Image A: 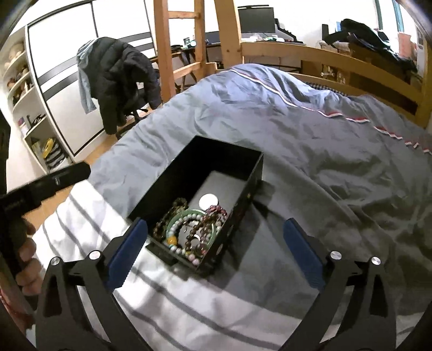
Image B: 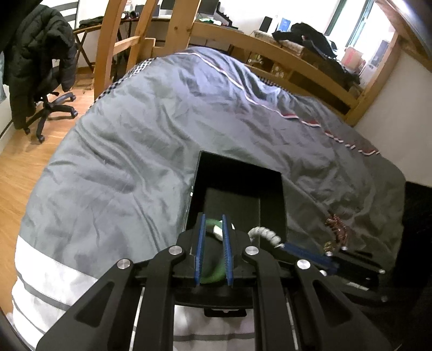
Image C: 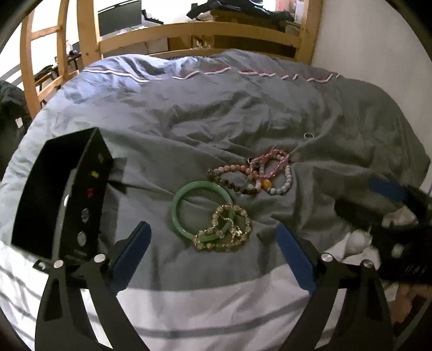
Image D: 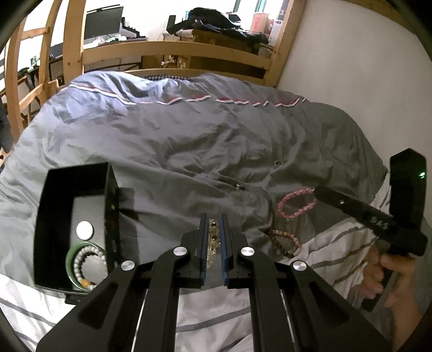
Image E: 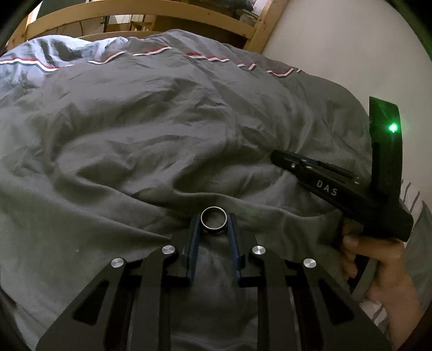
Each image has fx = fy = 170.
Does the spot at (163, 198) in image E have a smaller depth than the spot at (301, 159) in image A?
yes
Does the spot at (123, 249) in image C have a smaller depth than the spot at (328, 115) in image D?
yes
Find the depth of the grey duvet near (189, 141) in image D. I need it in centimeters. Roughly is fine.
35
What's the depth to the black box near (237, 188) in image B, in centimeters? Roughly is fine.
26
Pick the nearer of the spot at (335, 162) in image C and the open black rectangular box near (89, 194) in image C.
open black rectangular box near (89, 194) in image C
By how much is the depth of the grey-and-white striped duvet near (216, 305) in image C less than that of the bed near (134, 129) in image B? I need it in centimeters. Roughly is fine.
10
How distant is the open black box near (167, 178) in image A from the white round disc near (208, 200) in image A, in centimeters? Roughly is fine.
7
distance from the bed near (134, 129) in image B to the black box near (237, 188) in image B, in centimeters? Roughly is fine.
19
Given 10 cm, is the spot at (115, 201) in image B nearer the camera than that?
no
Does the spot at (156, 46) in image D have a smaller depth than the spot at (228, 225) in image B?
no
